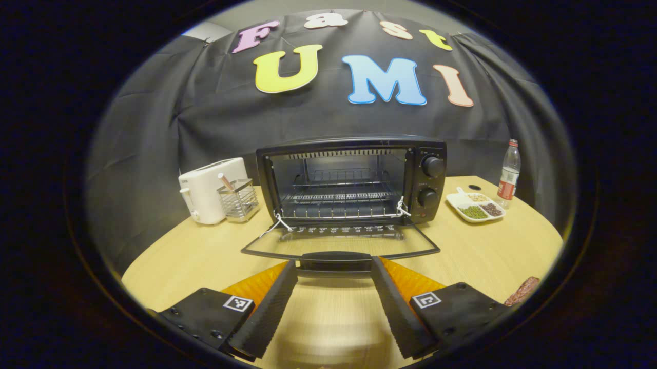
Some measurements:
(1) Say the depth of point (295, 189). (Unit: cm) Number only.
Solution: 45.1
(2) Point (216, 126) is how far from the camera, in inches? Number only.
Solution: 25.0
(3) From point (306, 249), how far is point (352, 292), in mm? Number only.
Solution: 136
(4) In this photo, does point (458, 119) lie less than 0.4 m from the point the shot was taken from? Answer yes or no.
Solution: no
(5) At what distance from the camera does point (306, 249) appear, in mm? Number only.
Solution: 291
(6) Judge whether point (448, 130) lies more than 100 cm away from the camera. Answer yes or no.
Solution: no
